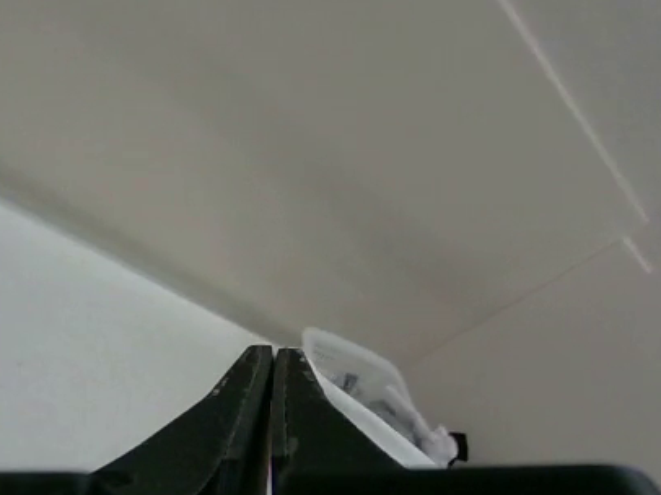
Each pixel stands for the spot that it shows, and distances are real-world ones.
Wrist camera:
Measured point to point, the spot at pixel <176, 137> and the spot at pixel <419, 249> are 390 millimeters apart.
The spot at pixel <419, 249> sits 933 millimeters from the camera.
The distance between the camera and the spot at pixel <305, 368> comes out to 122 millimeters.
